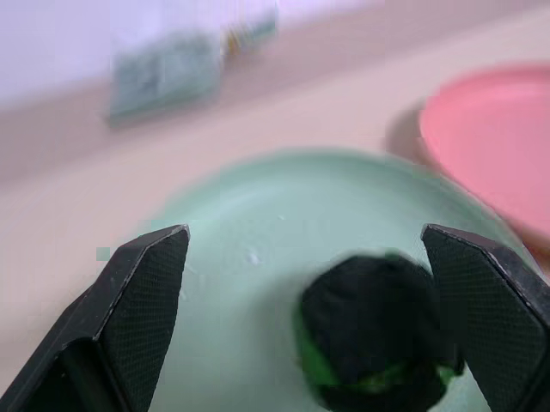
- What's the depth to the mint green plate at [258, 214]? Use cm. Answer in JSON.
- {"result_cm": 20.9}
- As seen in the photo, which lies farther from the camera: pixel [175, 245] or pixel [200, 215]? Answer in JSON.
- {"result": "pixel [200, 215]"}
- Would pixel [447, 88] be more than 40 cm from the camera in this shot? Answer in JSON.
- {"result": false}
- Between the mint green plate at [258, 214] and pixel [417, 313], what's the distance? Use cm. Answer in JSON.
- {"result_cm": 11.9}
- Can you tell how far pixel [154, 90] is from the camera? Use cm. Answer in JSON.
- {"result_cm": 34.9}
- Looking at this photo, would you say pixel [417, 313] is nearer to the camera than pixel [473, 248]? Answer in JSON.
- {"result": false}
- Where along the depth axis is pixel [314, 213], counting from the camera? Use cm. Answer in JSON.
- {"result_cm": 20.5}
